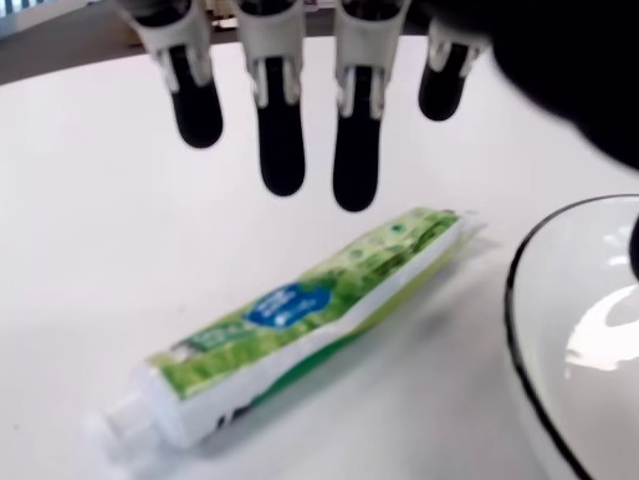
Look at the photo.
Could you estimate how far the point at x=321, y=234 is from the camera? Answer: Maybe 0.234 metres.
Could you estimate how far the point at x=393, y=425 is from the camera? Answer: Maybe 0.142 metres.
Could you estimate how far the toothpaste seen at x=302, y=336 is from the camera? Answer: Maybe 0.151 metres.
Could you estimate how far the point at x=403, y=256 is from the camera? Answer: Maybe 0.182 metres.
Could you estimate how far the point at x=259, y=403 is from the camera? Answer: Maybe 0.149 metres.
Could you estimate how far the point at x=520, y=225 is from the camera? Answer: Maybe 0.232 metres.
